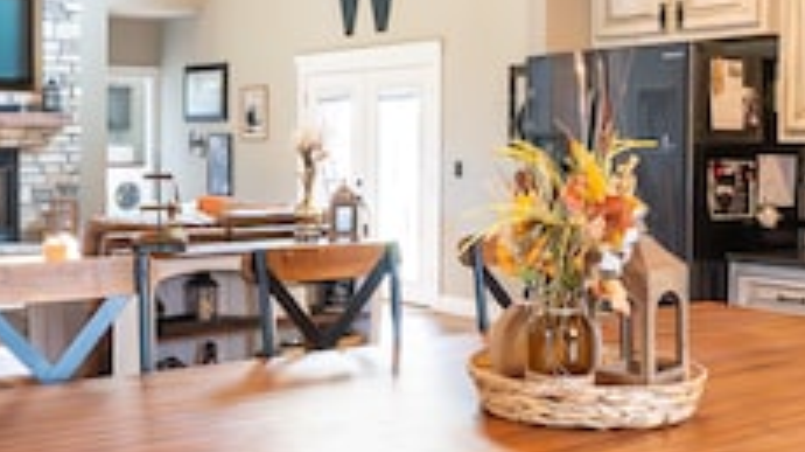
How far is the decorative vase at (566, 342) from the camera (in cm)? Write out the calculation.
Opposite edges: (526, 342), (597, 342)
Physical size ≈ 12.4 cm
Size in the image = 597 − 526 = 71 px
Focal length ≈ 1210 px
Distance from the camera = focal length × physical size ÷ size in the image = 1210 × 12.4 ÷ 71 = 211.3 cm
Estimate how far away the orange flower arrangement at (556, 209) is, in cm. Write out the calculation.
Opposite edges: (570, 138), (570, 309)
Physical size ≈ 29.0 cm
Size in the image = 309 − 138 = 171 px
Distance from the camera = focal length × physical size ÷ size in the image = 1210 × 29.0 ÷ 171 = 205.2 cm
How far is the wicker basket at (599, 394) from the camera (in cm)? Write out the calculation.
Opposite edges: (474, 387), (701, 400)
Physical size ≈ 37.4 cm
Size in the image = √((701 − 474)² + (400 − 387)²) = 227 px
Distance from the camera = focal length × physical size ÷ size in the image = 1210 × 37.4 ÷ 227 = 199.4 cm
